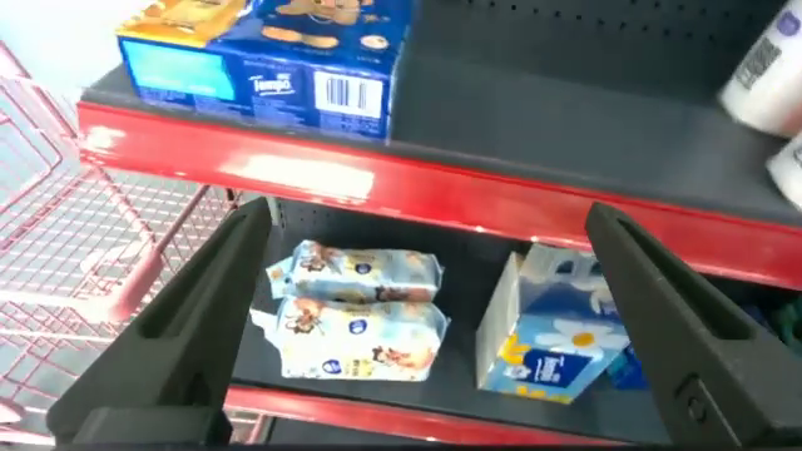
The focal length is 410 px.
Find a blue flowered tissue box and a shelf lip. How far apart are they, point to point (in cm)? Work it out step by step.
Blue flowered tissue box: at (553, 337), depth ≈ 47.4 cm
Shelf lip: at (296, 168), depth ≈ 26.2 cm
Gap across the image ≈ 29.5 cm
Depth gap = 47.4 - 26.2 = 21.2 cm
Distance = √(gap across the image² + depth gap²) = √(29.5² + 21.2²) = 36.3 cm
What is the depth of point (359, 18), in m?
0.267
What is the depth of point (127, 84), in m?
0.270
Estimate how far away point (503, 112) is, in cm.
30.9
